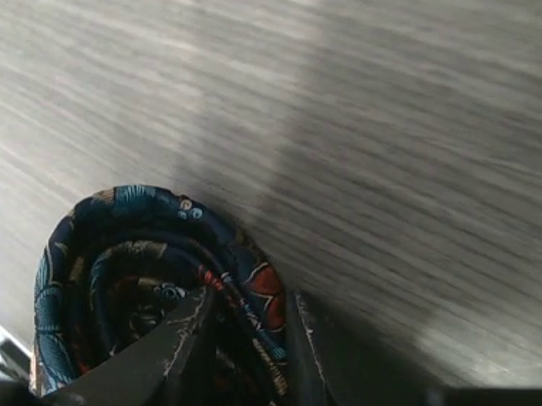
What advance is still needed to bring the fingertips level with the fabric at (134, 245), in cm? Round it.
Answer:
Roughly 1 centimeter ahead of the tips.
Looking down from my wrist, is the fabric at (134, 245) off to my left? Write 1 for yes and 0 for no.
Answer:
1
